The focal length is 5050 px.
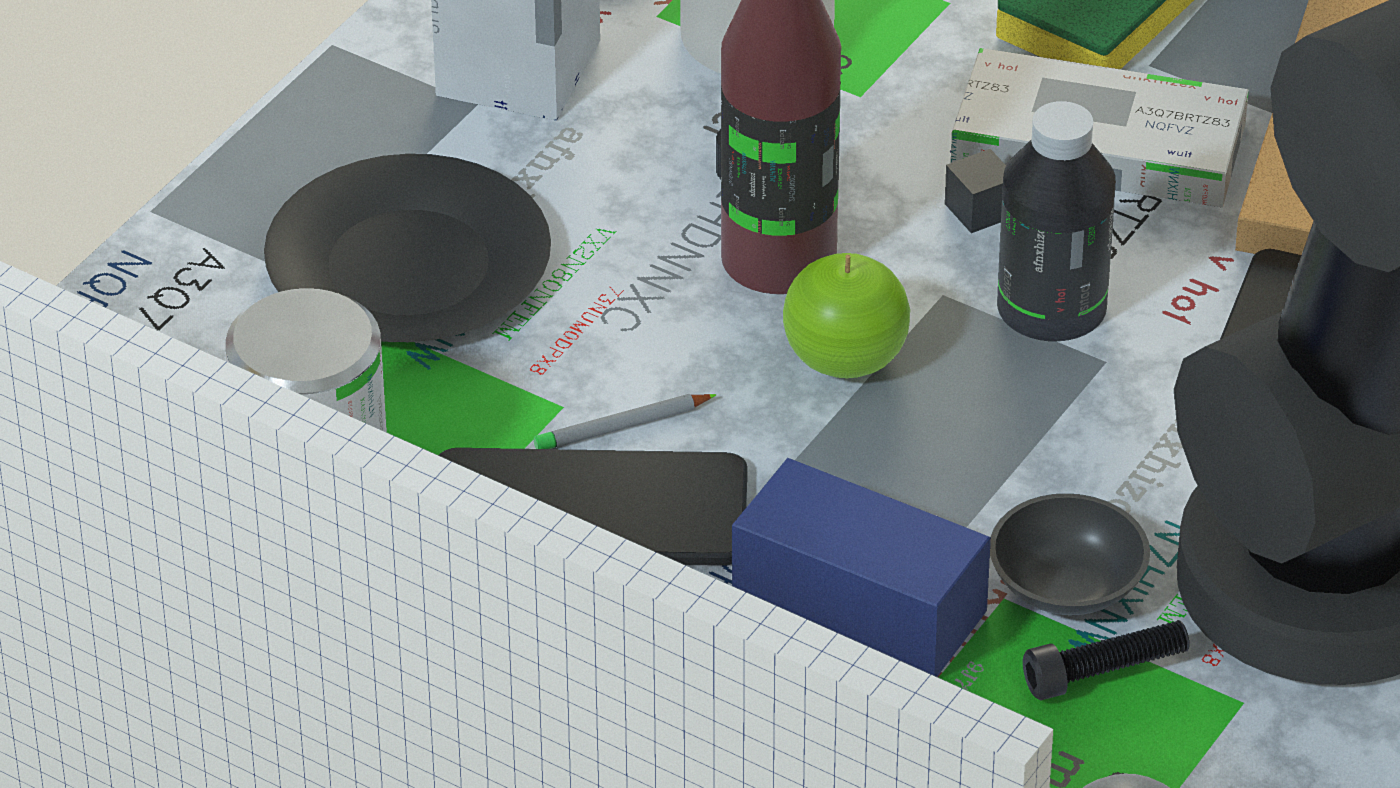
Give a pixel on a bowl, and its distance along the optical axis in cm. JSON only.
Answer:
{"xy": [1069, 553], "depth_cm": 244.6}

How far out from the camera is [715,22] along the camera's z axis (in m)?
2.70

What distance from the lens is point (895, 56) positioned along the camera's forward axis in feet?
8.97

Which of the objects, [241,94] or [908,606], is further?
[241,94]

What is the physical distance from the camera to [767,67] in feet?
8.19

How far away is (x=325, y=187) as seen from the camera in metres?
2.63

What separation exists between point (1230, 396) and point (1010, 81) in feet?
1.31

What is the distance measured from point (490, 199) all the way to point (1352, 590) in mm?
522

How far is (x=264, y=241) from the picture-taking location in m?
2.62

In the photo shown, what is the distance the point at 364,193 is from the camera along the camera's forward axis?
2.63 meters

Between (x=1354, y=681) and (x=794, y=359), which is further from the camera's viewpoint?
(x=794, y=359)

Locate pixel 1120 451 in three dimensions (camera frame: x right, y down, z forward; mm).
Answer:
(208, 29, 2505)

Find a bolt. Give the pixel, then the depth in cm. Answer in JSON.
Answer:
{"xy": [1099, 657], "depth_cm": 237.7}

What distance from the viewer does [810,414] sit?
2.52 metres

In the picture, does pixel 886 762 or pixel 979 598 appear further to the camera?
pixel 979 598

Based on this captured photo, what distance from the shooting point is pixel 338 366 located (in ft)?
7.84

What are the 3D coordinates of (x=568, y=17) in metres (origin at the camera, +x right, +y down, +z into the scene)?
(-0.070, -0.199, 2.672)

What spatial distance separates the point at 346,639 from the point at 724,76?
2.179 feet

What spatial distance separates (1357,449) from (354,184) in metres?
0.60
